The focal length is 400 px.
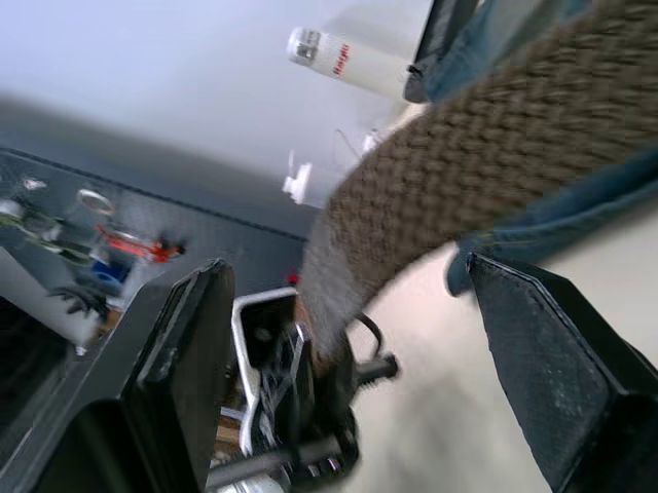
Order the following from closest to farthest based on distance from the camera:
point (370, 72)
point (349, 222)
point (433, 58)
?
point (349, 222) < point (433, 58) < point (370, 72)

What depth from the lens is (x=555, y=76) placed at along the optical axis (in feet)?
0.22

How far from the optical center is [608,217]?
0.569 feet

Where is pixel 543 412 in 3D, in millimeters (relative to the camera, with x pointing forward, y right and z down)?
(69, 38, 30)

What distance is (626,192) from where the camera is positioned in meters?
0.17

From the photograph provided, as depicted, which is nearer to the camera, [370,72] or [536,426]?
[536,426]

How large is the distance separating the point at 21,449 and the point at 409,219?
0.07 m

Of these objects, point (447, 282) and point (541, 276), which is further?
point (447, 282)

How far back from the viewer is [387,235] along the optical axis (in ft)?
0.27

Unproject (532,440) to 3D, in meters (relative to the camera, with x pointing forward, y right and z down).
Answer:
(0.073, 0.038, 0.037)

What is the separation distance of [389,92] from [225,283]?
2.133 feet

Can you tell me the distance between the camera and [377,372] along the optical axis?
22.6 cm

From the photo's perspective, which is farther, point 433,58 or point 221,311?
point 433,58

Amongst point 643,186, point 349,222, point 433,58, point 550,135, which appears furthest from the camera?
point 433,58

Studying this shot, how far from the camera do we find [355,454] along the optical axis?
0.20 metres

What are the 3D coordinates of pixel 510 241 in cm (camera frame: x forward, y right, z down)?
(23.3, 10.6, 0.1)

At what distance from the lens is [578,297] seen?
0.233ft

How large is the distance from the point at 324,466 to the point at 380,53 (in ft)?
2.14

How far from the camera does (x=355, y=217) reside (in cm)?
8.6

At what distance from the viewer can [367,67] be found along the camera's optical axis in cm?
66.0

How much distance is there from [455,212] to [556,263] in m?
0.16

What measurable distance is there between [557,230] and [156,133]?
96.8 centimetres

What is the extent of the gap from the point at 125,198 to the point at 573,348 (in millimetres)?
1215
